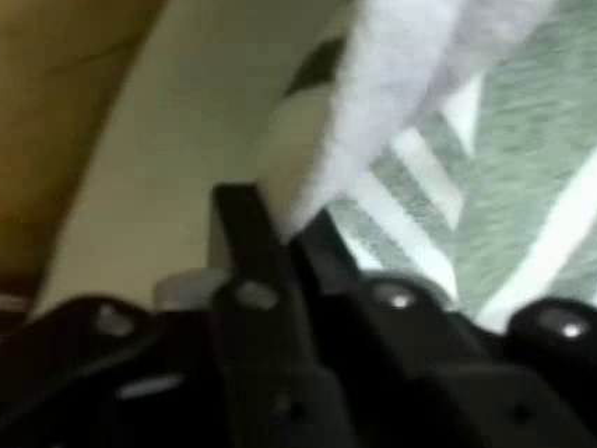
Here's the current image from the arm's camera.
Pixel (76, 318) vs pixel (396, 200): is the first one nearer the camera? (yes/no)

Yes.

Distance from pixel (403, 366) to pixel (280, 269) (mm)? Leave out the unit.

27

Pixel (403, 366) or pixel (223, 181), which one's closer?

pixel (403, 366)

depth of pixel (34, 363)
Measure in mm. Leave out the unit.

109

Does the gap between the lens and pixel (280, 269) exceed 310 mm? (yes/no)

No.

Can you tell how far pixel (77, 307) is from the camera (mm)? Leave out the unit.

120

